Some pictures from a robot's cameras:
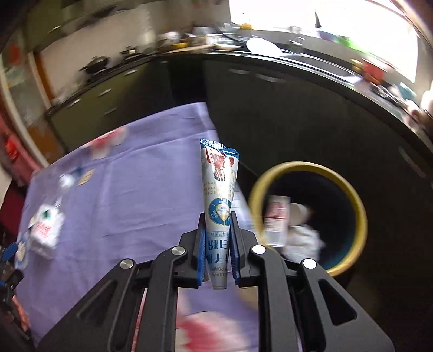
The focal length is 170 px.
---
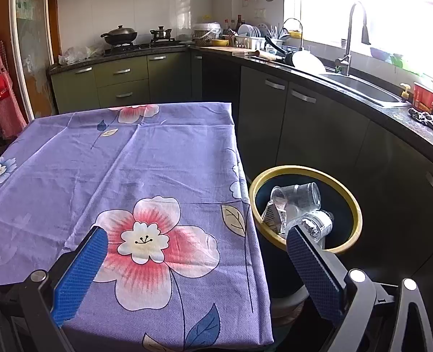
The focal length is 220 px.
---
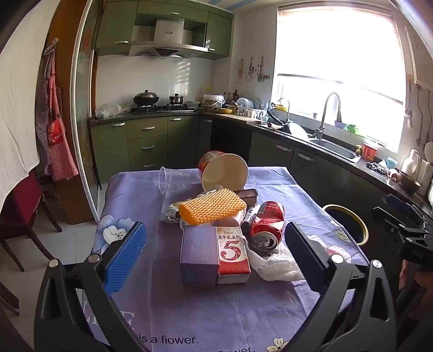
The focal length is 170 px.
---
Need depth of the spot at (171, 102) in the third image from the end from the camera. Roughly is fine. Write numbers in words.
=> One hundred sixty-nine centimetres.
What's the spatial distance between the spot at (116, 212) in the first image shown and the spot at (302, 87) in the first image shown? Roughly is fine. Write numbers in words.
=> Sixty-four centimetres.
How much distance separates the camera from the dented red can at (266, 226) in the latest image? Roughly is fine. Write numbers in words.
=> Thirty centimetres.
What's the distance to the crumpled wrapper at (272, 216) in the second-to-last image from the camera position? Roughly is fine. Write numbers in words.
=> Thirty-four centimetres.
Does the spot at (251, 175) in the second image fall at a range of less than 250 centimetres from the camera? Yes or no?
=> Yes.
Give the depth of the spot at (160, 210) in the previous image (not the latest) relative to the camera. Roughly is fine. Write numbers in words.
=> Thirty-one centimetres.
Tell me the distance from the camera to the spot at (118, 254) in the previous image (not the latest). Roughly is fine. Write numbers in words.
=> Twenty-four centimetres.
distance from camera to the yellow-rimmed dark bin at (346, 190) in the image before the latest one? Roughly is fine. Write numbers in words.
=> Forty-two centimetres.
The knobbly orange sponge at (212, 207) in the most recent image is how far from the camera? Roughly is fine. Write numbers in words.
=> Thirty-one centimetres.
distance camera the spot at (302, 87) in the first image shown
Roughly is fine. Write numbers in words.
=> Forty-six centimetres.
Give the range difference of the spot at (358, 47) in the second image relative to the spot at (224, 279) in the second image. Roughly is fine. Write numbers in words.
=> Seventy-two centimetres.
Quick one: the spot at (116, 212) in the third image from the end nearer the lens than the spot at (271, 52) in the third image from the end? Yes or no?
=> Yes.
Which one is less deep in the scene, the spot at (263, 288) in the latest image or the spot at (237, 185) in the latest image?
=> The spot at (263, 288) in the latest image.
